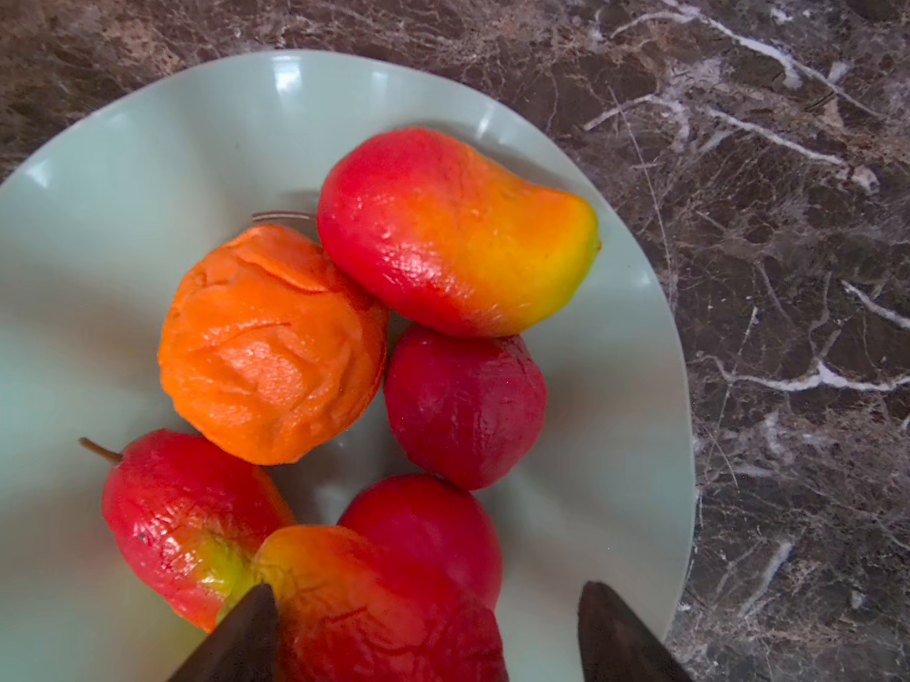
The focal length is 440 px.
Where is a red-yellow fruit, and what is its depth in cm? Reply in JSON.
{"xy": [381, 629], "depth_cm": 8.4}
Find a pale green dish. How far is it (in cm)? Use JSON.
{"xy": [5, 356], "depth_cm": 12.6}
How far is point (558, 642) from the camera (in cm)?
14.7
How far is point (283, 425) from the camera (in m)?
0.130
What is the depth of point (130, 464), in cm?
13.2
